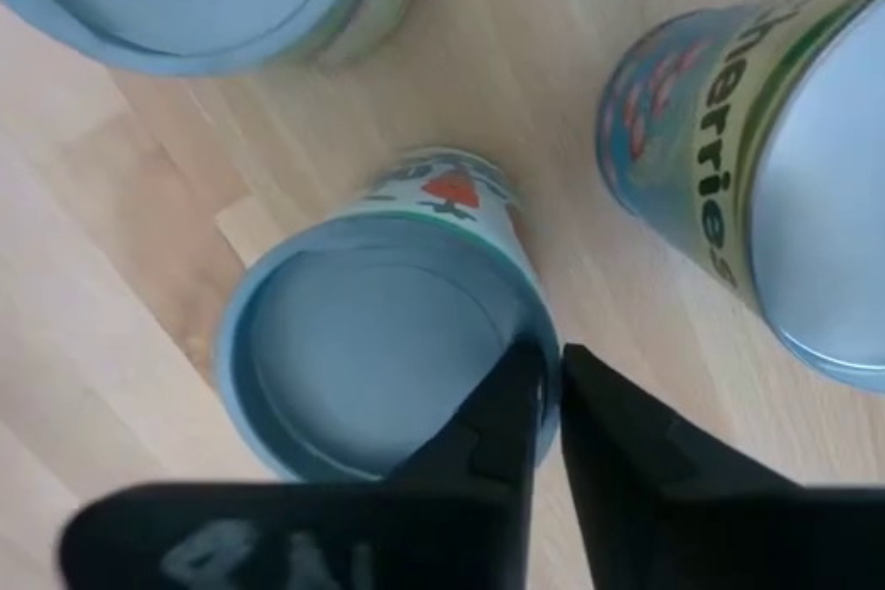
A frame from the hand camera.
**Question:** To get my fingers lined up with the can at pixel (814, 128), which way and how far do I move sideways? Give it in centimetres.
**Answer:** Right by 3.6 centimetres

